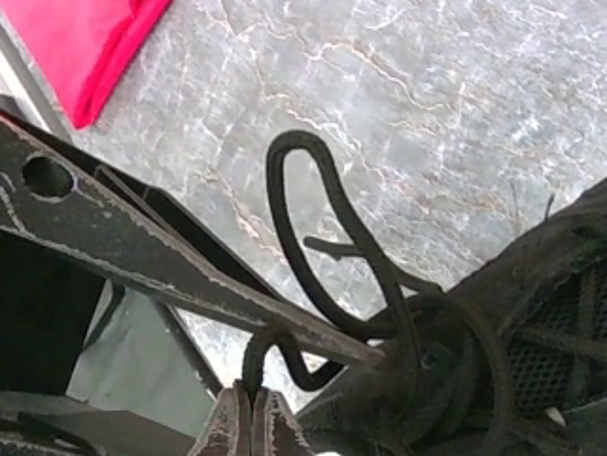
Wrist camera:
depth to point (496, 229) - 27.2 centimeters
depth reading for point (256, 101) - 35.8 centimeters
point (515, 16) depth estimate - 27.7 centimeters
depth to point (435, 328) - 17.6 centimeters
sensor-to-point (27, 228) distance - 13.0 centimeters
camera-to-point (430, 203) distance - 29.0 centimeters
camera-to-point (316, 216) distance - 32.5 centimeters
